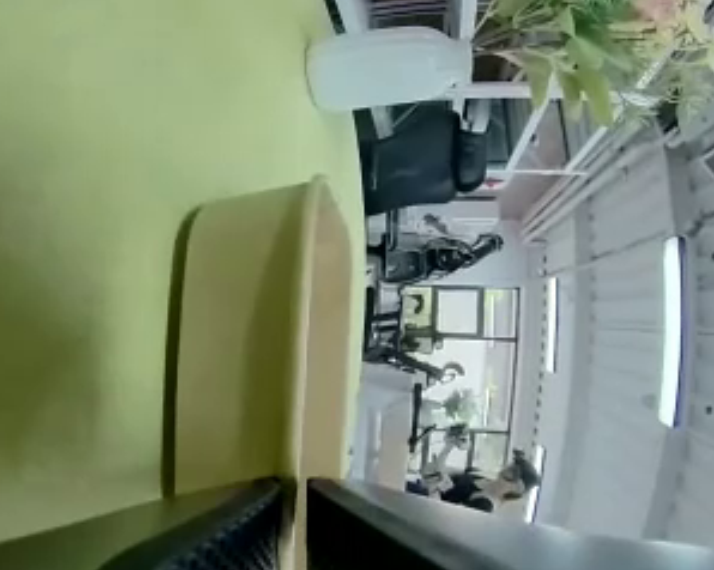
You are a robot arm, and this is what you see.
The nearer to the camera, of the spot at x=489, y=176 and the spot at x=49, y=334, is the spot at x=49, y=334.
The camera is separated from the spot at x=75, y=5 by 73 mm.
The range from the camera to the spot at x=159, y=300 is 117 mm.
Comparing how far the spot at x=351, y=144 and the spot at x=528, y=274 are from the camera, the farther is the spot at x=528, y=274.
